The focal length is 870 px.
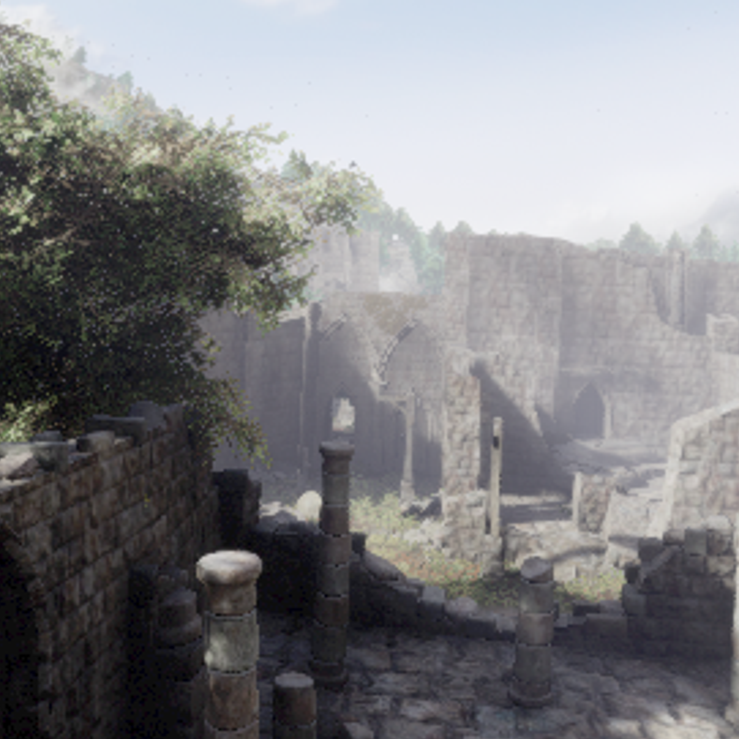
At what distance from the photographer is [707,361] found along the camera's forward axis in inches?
1910

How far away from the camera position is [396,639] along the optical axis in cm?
1811

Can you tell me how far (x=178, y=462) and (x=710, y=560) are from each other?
33.6 feet

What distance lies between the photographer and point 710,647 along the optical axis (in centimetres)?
1788

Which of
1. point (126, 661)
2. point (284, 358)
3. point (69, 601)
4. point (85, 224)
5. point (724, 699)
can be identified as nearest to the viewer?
point (69, 601)

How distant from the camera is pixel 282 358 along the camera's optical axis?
47.4 meters

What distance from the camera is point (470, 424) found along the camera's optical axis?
34187 mm

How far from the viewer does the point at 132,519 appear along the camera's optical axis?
12871mm

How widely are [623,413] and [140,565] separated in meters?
39.9

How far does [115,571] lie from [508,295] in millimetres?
38899

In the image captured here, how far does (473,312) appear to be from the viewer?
49260 mm

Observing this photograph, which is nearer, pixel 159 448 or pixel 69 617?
pixel 69 617

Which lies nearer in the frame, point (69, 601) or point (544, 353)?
point (69, 601)

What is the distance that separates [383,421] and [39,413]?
3695 centimetres

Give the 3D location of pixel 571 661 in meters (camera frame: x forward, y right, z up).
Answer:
(17.59, 3.70, -5.22)

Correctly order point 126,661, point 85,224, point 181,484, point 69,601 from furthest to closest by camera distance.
point 181,484 > point 126,661 > point 85,224 > point 69,601

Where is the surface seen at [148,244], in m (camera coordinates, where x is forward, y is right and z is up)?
(12.51, -3.24, 1.87)

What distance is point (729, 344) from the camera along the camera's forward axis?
48.0 m

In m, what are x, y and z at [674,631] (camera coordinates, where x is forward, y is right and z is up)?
(17.94, 5.74, -4.76)

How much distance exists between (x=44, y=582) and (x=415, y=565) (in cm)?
2020

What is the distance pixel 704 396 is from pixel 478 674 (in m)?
35.9

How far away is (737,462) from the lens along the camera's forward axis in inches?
1149

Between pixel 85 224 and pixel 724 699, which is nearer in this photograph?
pixel 85 224
